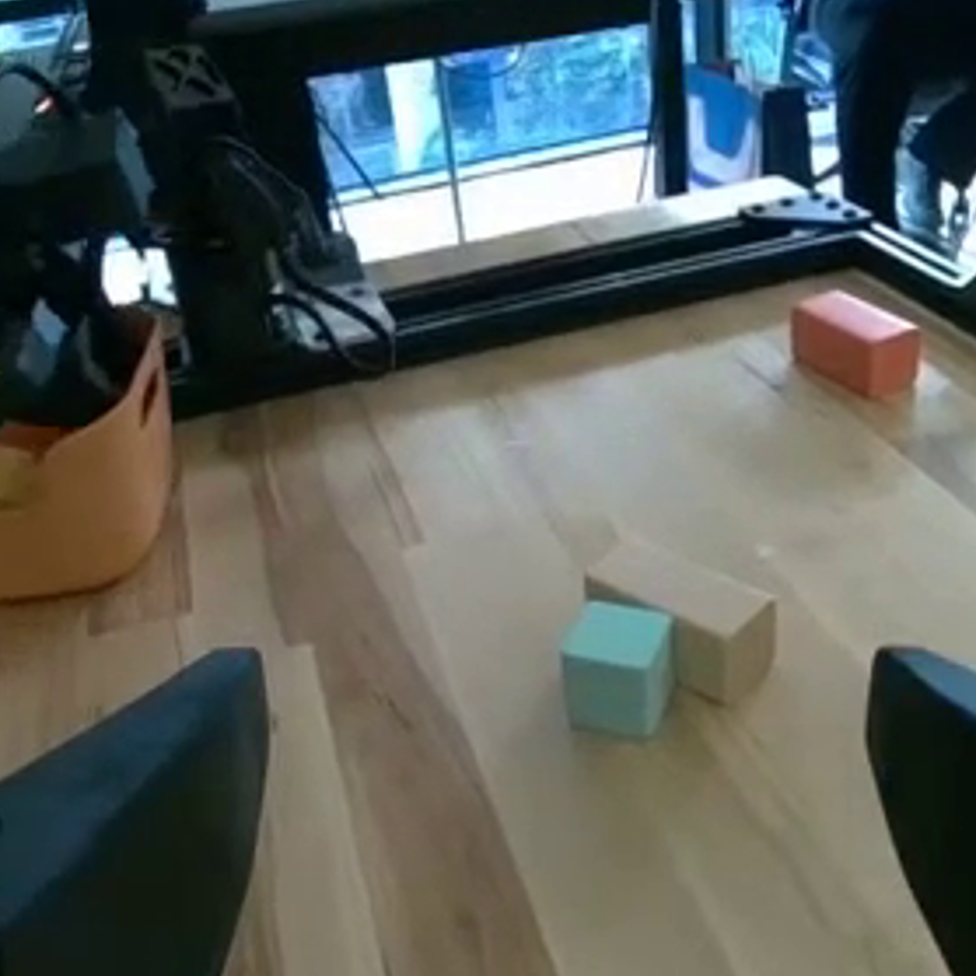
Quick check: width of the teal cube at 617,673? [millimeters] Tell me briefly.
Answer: About 34 mm across.
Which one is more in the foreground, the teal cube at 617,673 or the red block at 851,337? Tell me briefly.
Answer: Closer: the teal cube
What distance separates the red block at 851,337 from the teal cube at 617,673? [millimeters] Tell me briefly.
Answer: approx 259 mm
